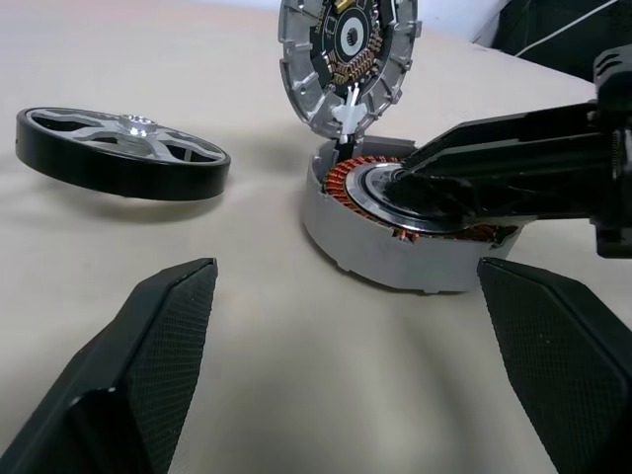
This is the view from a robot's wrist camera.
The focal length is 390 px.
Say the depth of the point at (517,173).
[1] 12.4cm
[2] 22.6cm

[1] 12.4cm

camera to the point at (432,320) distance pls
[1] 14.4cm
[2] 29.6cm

[1] 14.4cm

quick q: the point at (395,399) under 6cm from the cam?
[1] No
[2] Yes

[1] No

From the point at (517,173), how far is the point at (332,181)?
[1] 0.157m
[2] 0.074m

[2] 0.074m

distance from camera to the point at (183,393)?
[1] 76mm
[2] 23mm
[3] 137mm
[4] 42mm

[1] 76mm

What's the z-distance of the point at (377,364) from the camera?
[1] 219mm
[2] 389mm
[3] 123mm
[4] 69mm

[3] 123mm

